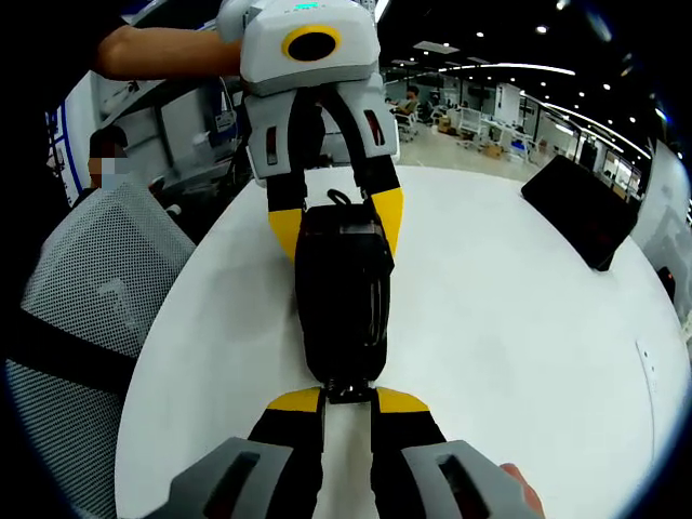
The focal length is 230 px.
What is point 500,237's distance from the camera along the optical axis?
24.6 centimetres

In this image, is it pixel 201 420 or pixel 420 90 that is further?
pixel 420 90

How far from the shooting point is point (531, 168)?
279.2cm

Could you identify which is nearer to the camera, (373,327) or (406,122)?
(373,327)

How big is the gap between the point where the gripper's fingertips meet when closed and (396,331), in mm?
55

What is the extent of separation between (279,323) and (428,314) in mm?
121

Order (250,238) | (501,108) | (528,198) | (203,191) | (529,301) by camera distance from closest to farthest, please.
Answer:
(529,301) → (250,238) → (528,198) → (203,191) → (501,108)

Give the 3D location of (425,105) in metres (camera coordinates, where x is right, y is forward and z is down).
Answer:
(1.782, 4.070, -3.965)

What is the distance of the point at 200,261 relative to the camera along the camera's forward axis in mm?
245

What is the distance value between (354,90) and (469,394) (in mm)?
212

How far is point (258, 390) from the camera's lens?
0.134m

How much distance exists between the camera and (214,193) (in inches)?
52.99

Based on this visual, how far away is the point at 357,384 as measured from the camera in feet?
0.399

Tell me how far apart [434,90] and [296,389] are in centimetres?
593.0

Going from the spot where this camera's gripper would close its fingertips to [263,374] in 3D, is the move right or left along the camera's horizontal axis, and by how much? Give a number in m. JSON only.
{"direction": "left", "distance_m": 0.065}

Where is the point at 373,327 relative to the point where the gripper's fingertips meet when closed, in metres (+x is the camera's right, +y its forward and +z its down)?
(0.008, -0.016, -0.036)

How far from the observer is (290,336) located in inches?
6.59

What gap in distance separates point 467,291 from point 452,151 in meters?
3.678

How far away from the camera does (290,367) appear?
0.148 m

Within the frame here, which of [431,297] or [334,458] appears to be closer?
[334,458]

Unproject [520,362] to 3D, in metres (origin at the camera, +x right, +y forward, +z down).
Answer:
(0.131, 0.129, 0.067)

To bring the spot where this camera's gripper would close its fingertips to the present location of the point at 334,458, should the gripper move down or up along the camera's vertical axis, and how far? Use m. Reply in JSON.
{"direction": "down", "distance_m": 0.045}

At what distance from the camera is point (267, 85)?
0.311 ft

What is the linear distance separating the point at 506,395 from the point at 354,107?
21.7 centimetres

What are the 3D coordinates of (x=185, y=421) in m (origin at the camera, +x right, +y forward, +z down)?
(-0.121, 0.110, 0.108)

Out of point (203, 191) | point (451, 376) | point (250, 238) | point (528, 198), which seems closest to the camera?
point (451, 376)

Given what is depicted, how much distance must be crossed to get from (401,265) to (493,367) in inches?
4.98
